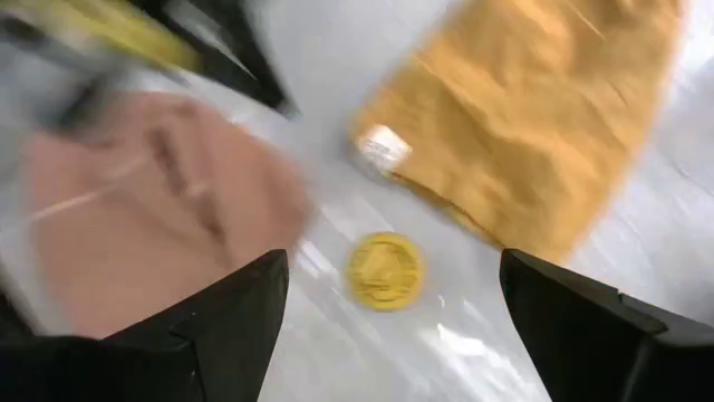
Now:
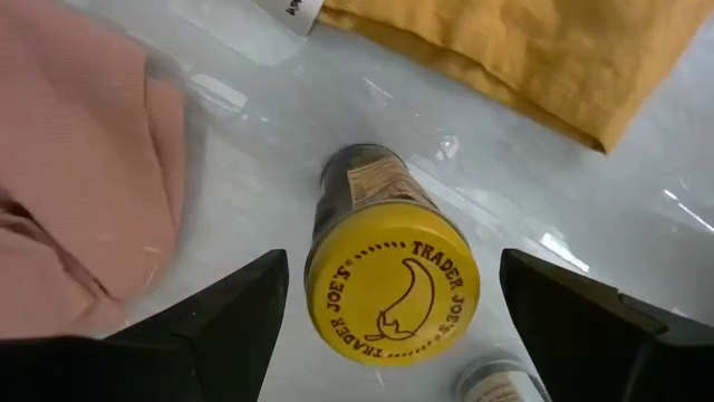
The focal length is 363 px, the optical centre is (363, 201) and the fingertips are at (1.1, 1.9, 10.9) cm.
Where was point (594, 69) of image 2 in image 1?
[528, 224]
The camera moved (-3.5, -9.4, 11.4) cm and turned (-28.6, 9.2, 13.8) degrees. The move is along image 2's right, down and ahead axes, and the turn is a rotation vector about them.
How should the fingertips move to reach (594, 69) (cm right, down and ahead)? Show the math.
In image 1: (528, 224)
Lens distortion: small
With the camera's turn undone = (528, 224) rotated by (28.6, -9.2, -13.8) degrees = (455, 0)
Disparity in x = 455 - 594 = -139 px
Pixels from centre = 455 - 363 = 92 px
Depth = (focal length * move right - pixels from centre * move ahead) / disparity = (363 * (-3.5) - 92 * 11.4) / (-139) = (-1270.5 - 1048.8) / (-139) = -2319.3 / (-139) = 16.7 cm
Right of the camera = (x - centre x) * depth / focal length = (594 - 363) * 16.7 / 363 = 10.6 cm
Down from the camera = (y - centre y) * depth / focal length = (69 - 201) * 16.7 / 363 = -6.1 cm
From the fingertips = (right, down, depth) - fingertips = (10.6, -6.1, 16.7) - (1.1, 1.9, 10.9) = (9.5, -8.0, 5.8) cm
Is that point where the fingertips would close? no
